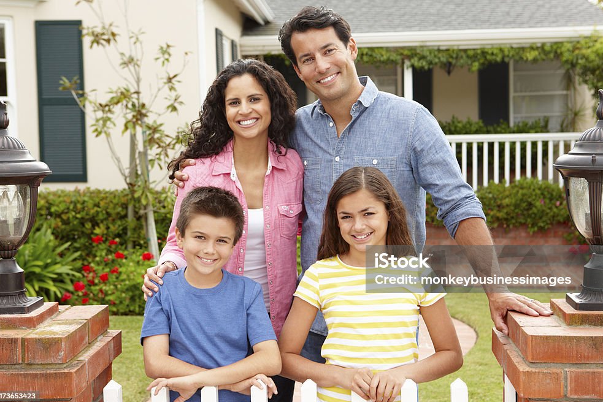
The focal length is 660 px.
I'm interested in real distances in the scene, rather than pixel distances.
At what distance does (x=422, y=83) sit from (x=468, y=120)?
1.26 metres

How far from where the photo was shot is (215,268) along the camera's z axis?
216cm

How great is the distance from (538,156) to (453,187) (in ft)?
23.1

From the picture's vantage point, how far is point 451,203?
2359mm

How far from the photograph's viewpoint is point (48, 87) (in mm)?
7873

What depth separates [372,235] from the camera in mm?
2179

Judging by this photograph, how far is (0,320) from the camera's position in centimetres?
199

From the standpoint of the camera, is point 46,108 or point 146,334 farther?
point 46,108

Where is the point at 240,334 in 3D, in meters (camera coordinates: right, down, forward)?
(-0.20, 0.43, 2.14)

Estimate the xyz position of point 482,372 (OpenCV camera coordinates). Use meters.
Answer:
(1.34, 1.27, 4.87)

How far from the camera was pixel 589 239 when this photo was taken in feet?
6.53

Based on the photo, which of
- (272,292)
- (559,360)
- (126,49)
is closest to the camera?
(559,360)

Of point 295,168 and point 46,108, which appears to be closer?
point 295,168

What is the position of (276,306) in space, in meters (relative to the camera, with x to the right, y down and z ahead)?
(-0.10, 0.40, 2.50)

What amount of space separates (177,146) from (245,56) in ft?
11.9

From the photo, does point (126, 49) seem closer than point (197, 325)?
No

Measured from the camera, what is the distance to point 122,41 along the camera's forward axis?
7.85 m

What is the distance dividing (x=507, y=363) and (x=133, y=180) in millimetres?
6134

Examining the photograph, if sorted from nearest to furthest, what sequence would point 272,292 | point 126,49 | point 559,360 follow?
1. point 559,360
2. point 272,292
3. point 126,49

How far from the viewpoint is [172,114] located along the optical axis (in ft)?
26.0

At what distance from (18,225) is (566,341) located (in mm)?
1674

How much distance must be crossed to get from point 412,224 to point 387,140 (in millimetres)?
344

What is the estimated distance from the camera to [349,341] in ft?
6.90
